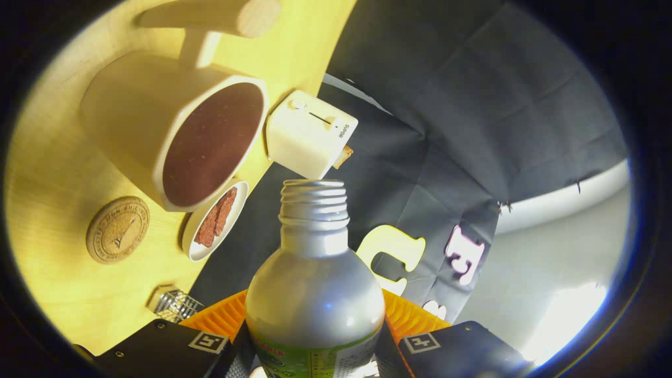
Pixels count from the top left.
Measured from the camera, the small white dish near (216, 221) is 37.9 centimetres away.
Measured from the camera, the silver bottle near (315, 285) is 7.4 centimetres away.
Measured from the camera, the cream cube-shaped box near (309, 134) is 38.1 centimetres away.
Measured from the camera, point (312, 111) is 38.7 centimetres away.
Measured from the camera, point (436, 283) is 83.5 centimetres away.
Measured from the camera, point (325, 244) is 8.4 centimetres away.
